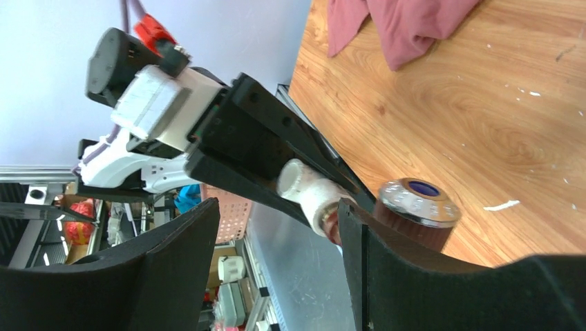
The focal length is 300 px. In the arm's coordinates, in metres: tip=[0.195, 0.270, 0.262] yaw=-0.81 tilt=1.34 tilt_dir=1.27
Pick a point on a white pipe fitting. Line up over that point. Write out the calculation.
White pipe fitting: pixel (304, 186)
Where the gripper would land: (540, 205)
Gap right in the picture ≈ -0.065 m
Gap up in the picture ≈ 0.014 m
Picture right, in the arm's axes = (cos(yaw), sin(yaw)) = (cos(-0.81), sin(-0.81)) = (0.689, -0.724)
Picture up, in the arm's axes = (-sin(yaw), cos(yaw)) = (0.724, 0.689)
Move = gap right × picture right + gap up × picture up = -0.065 × (0.689, -0.724) + 0.014 × (0.724, 0.689) = (-0.035, 0.057) m
Goal = tip + move = (0.195, 0.270) + (-0.035, 0.057) = (0.160, 0.327) m
Distance to move = √((-0.035)² + 0.057²) = 0.067 m
Lined up before the move (within 0.02 m)? 0.067 ≥ 0.02, so no
